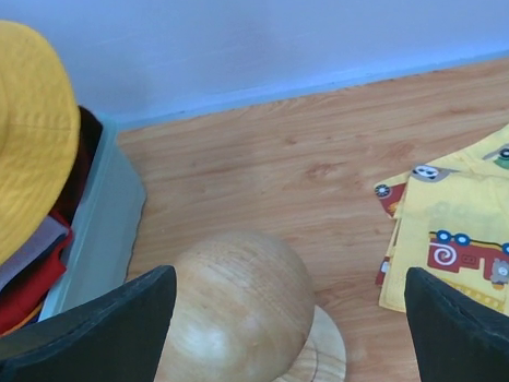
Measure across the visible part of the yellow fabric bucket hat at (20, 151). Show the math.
Physical span ≈ 16.9 cm
Opposite edges: (20, 24), (20, 246)
Span in the image = 246 - 24 = 222 px
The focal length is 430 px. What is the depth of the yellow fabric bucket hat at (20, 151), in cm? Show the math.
Distance = focal length × physical span / span in the image = 430 × 16.9 / 222 = 32.7 cm
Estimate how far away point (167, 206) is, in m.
0.613
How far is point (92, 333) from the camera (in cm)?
9.2
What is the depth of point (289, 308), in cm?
28.3
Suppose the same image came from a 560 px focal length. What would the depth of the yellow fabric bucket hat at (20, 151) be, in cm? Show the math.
Distance = focal length × physical span / span in the image = 560 × 16.9 / 222 = 42.6 cm
